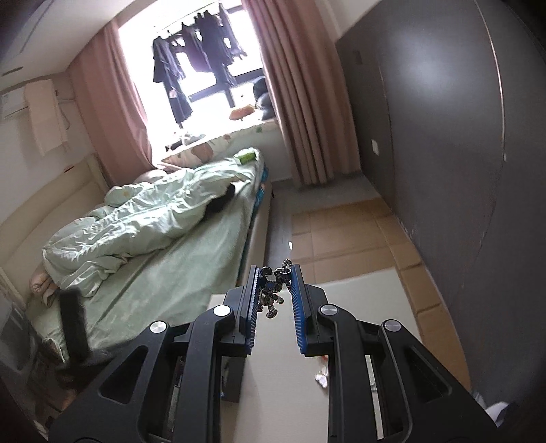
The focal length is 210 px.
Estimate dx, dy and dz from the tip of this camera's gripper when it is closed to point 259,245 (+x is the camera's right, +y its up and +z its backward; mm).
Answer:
(-74, -100, -917)

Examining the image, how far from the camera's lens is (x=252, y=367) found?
0.31 meters

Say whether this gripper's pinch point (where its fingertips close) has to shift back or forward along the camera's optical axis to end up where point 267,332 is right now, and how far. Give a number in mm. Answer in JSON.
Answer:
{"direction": "forward", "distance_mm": 246}

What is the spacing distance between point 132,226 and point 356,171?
1.76 m

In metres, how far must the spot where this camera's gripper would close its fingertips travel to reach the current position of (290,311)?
0.32

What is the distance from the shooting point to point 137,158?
1.72 m

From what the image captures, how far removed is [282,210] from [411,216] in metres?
0.98

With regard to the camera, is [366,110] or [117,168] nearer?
[366,110]

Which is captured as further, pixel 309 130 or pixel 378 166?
pixel 309 130

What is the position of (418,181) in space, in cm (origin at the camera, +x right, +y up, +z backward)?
(66.1, 16.9, -78.1)

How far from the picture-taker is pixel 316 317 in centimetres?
7.5

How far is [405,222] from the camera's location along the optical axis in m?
1.03

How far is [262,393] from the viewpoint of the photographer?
0.27m

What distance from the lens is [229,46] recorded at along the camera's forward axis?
155.3 centimetres

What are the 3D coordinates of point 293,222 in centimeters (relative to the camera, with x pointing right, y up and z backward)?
(14.2, -2.4, -147.8)

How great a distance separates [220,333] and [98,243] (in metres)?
1.11

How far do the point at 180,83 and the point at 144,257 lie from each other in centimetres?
202.7

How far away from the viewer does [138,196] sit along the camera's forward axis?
3.832 feet

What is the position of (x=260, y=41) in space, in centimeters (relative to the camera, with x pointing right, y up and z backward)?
(-9.7, 130.2, -113.0)

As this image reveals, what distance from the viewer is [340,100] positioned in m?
1.39

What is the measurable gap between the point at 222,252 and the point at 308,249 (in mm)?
651

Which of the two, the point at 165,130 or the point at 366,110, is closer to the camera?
the point at 366,110

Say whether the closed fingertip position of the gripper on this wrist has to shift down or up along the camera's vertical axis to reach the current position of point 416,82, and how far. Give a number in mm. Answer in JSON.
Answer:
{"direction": "up", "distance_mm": 549}

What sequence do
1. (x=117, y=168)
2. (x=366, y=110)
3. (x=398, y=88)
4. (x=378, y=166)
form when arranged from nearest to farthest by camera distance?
(x=398, y=88), (x=366, y=110), (x=378, y=166), (x=117, y=168)

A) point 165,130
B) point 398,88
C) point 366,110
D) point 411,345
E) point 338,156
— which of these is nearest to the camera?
point 411,345

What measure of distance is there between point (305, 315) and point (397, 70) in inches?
39.31

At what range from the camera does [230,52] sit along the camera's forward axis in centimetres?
157.9
